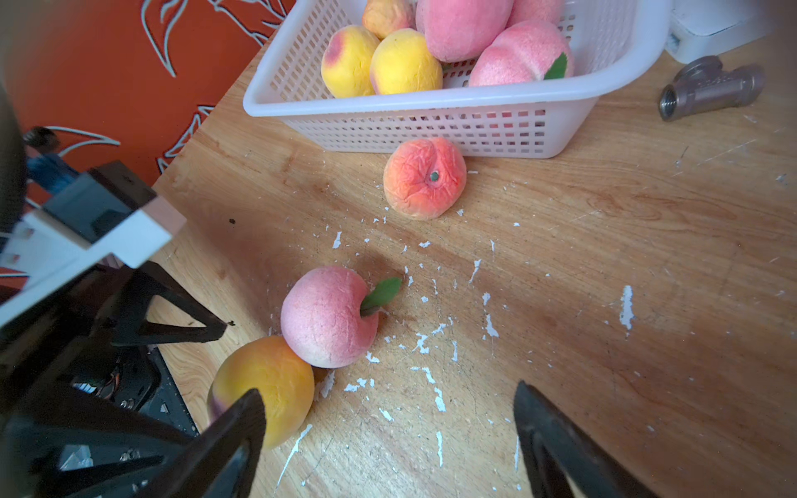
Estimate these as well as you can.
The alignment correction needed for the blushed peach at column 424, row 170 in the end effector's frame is 0.026 m to the right and 0.037 m up.
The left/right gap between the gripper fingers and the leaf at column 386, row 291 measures 0.005 m to the left.
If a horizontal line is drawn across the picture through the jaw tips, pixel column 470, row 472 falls below it.
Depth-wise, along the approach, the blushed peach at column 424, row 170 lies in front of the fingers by 0.161 m.
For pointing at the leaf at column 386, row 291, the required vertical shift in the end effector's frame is down.
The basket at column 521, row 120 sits 0.193 m from the gripper's fingertips.
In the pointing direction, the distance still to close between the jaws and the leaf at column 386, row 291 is 0.128 m.
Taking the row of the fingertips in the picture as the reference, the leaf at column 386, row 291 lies above it.
